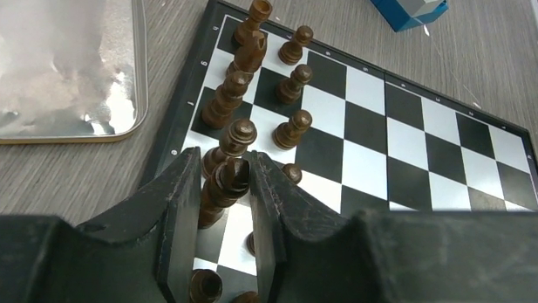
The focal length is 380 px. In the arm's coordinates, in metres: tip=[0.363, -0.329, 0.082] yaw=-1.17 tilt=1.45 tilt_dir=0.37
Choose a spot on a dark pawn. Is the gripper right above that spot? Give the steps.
Dark pawn: pixel (289, 90)
Going straight down, the gripper lands at: (190, 208)
Gap right in the image: about 0.053 m
Gap up in the image: about 0.071 m
Image right, in the arm's axes = (cos(yaw), sin(yaw)) = (cos(-1.17), sin(-1.17)) = (0.390, -0.921)
Image up, in the arm's axes = (-sin(yaw), cos(yaw)) = (0.921, 0.390)
Move = gap right * image right + gap up * image up = 0.053 * (0.390, -0.921) + 0.071 * (0.921, 0.390) = (0.086, -0.021) m
New position = tip + move = (0.363, -0.329) + (0.086, -0.021) = (0.449, -0.350) m
Length of the move = sqrt(0.086^2 + (-0.021)^2) = 0.089 m
Lined up (within 0.02 m)? 0.089 >= 0.02, so no
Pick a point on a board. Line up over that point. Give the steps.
Board: pixel (401, 149)
Going straight down, the gripper lands at: (190, 208)
Gap right in the image: about 0.138 m
Gap up in the image: about 0.049 m
Image right, in the arm's axes = (cos(yaw), sin(yaw)) = (cos(-1.17), sin(-1.17)) = (0.390, -0.921)
Image up, in the arm's axes = (-sin(yaw), cos(yaw)) = (0.921, 0.390)
Move = gap right * image right + gap up * image up = 0.138 * (0.390, -0.921) + 0.049 * (0.921, 0.390) = (0.099, -0.108) m
New position = tip + move = (0.363, -0.329) + (0.099, -0.108) = (0.462, -0.437) m
Length of the move = sqrt(0.099^2 + (-0.108)^2) = 0.147 m
Lined up before moving (within 0.02 m)? 0.147 >= 0.02, so no
